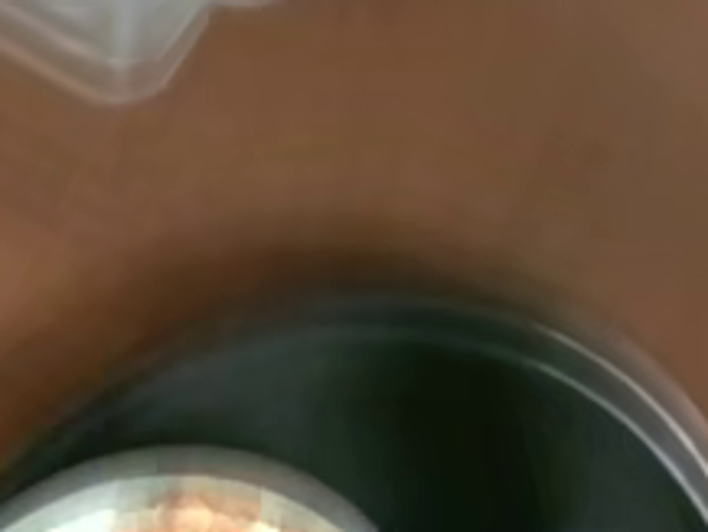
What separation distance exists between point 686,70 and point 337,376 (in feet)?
0.642

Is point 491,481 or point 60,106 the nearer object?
point 60,106

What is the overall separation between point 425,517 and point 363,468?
3.0cm

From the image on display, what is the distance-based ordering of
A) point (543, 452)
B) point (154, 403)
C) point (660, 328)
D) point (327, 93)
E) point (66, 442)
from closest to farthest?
1. point (66, 442)
2. point (154, 403)
3. point (327, 93)
4. point (543, 452)
5. point (660, 328)

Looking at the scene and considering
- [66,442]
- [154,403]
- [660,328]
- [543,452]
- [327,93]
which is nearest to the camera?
[66,442]

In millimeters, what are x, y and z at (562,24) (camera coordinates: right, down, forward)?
(76, -90, 409)

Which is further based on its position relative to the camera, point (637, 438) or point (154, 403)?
point (637, 438)

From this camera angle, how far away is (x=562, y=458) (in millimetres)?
395

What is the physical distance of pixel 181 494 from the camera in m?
0.314

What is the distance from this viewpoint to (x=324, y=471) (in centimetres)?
35.0

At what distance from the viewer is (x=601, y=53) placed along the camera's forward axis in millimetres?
418

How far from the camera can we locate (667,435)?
420mm

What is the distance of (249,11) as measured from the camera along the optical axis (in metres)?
0.348

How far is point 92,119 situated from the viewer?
1.054 feet

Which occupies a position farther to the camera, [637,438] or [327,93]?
[637,438]

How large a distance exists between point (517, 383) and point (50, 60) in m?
0.196

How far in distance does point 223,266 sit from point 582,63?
165 mm

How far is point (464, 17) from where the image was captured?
15.31 inches

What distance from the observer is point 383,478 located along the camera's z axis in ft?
1.185

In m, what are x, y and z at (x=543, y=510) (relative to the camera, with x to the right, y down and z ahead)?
(0.066, 0.088, 0.391)

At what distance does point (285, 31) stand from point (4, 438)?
0.161m

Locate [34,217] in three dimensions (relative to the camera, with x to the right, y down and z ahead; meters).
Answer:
(-0.097, -0.015, 0.311)

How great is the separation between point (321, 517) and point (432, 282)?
9.3cm
